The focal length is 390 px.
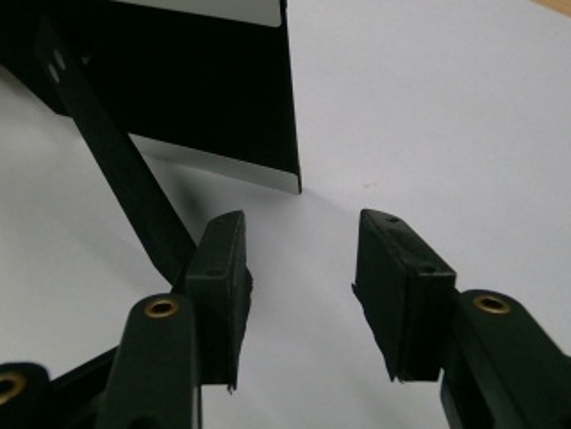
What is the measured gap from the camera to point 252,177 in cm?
23.1

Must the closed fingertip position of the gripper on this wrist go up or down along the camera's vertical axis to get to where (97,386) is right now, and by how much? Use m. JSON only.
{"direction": "down", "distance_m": 0.022}

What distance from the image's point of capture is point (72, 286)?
20.0cm

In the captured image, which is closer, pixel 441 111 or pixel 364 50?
pixel 441 111

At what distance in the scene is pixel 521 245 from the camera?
21.9cm

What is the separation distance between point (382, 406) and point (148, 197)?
5.44 inches

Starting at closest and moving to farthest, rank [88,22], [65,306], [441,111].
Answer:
[88,22], [65,306], [441,111]

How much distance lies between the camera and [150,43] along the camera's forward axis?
15.8cm

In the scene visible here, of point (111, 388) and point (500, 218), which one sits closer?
point (111, 388)

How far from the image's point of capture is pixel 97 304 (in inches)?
7.70

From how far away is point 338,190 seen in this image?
0.24 meters

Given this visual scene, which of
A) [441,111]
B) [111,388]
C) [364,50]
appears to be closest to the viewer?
[111,388]

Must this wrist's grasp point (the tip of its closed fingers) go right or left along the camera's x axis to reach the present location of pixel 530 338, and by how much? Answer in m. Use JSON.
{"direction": "right", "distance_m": 0.034}

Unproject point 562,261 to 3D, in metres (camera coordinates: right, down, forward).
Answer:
(0.149, 0.025, 0.214)

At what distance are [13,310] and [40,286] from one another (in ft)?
0.05

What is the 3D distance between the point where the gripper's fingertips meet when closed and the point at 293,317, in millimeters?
93

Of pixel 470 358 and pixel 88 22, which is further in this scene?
pixel 88 22

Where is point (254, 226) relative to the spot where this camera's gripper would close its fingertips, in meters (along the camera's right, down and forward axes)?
(-0.022, 0.000, 0.109)

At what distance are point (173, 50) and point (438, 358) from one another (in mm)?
145

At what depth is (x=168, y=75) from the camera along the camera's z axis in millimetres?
172

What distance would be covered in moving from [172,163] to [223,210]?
4.9cm

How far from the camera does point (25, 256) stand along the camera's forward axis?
0.21 m

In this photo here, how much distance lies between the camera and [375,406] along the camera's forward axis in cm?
17.4

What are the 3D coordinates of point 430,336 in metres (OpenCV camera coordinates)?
(0.028, 0.023, 0.075)

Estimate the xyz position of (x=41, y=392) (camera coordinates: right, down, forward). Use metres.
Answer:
(-0.034, 0.025, 0.053)

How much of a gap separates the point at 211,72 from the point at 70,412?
13.6 centimetres

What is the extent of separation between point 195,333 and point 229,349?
0.54 inches
